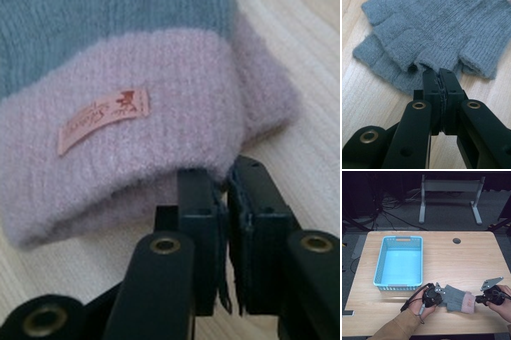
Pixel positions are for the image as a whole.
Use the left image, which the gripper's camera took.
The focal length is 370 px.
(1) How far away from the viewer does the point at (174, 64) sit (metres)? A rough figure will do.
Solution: approximately 0.12 metres
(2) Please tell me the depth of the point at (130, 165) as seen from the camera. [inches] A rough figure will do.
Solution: approximately 4 inches
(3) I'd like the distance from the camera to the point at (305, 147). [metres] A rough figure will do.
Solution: approximately 0.14 metres
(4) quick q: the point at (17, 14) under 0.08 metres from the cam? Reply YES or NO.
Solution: NO
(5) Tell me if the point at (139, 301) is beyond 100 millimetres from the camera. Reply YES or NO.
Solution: NO
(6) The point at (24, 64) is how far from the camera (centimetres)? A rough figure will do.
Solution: approximately 15 centimetres
